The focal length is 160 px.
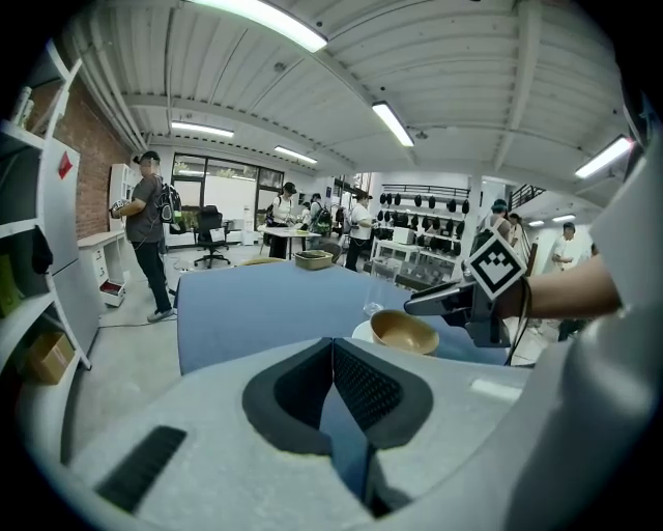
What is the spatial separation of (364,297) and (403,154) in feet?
14.025

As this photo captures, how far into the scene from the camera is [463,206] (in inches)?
95.72

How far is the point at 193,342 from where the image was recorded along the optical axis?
0.612 ft

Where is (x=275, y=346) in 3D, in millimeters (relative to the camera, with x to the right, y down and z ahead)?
(-91, 135, 226)

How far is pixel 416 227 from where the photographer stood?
3.170 m

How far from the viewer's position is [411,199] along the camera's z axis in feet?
10.394

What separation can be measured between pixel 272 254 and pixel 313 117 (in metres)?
2.632

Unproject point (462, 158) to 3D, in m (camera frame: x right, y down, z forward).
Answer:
(2.971, -2.382, 2.542)

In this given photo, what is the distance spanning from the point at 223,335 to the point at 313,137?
13.721ft

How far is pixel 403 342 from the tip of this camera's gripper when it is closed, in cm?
19.5

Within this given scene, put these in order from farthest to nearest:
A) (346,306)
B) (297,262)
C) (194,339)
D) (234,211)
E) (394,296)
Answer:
(234,211) > (297,262) > (394,296) > (346,306) > (194,339)

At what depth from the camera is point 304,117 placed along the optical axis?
230.0 centimetres

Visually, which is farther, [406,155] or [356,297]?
[406,155]

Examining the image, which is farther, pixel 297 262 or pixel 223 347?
pixel 297 262

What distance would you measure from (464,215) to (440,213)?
48.7cm

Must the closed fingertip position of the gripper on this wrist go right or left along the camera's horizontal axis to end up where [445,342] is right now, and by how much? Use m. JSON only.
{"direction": "right", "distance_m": 0.227}

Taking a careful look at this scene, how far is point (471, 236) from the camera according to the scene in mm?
2462

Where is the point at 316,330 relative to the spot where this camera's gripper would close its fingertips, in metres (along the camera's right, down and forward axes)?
(-0.037, 0.075, 0.173)

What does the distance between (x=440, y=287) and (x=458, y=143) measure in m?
3.773

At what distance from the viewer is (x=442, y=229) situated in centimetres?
282.9

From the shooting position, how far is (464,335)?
0.919 ft

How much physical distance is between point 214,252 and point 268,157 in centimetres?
335.6

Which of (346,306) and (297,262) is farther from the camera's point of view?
(297,262)

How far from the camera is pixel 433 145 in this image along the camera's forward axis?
248.6cm

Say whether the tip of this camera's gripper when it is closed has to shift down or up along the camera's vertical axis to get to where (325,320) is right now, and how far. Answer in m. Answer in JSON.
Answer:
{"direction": "down", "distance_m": 0.068}

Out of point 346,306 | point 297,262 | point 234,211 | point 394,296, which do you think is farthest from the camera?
point 234,211

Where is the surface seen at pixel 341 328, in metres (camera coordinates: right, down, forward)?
(0.019, 0.131, 0.299)
